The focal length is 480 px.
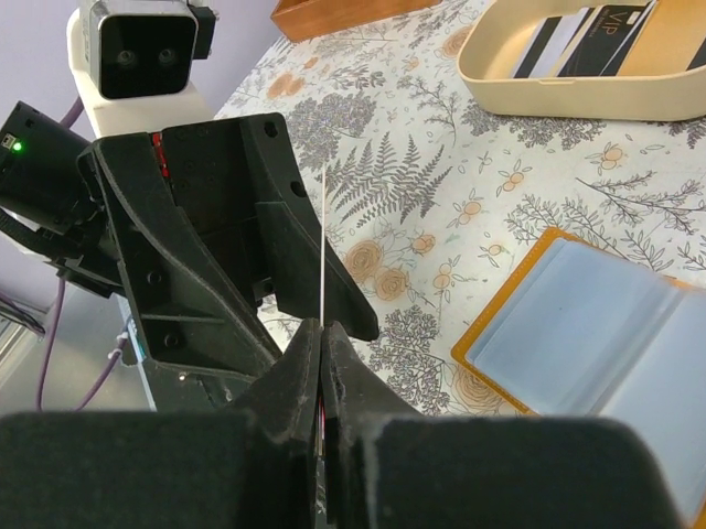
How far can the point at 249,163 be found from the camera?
0.230m

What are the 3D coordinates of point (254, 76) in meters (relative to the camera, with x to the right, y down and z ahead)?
(-0.151, -0.285, 0.717)

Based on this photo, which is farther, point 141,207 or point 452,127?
point 452,127

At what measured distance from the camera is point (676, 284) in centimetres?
24.9

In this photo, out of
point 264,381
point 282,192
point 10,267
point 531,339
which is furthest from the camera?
point 10,267

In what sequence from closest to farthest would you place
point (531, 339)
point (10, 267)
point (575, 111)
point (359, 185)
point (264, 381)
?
point (264, 381), point (531, 339), point (575, 111), point (359, 185), point (10, 267)

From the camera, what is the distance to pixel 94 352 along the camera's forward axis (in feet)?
1.974

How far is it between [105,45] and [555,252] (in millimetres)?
256

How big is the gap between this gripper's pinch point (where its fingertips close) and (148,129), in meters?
0.133

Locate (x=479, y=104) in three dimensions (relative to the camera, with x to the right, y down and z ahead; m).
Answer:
(0.098, -0.125, 0.379)

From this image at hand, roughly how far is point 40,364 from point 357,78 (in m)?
0.618

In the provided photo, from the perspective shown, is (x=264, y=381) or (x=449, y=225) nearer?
(x=264, y=381)

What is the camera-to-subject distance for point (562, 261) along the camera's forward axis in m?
0.284

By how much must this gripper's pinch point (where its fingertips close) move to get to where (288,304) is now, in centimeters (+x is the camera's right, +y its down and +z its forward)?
(-2.3, 0.0, 8.8)

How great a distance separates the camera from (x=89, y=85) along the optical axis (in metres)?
0.202

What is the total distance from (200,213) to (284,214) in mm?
40

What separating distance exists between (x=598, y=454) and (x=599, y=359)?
0.801 feet

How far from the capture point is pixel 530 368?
0.872ft

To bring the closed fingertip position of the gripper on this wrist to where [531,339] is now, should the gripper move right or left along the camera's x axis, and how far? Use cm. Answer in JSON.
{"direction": "right", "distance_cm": 10.9}

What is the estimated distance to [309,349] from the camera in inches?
4.38

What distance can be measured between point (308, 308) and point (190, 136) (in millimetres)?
96

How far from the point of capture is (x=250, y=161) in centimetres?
22.8

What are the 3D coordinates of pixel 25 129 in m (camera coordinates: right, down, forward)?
(-0.165, -0.068, 0.229)

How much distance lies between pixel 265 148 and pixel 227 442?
20.5 centimetres

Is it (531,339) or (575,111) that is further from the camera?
(575,111)

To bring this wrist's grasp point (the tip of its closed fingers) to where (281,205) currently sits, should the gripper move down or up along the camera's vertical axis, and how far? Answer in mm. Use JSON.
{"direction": "up", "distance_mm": 47}

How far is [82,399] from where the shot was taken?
565 millimetres
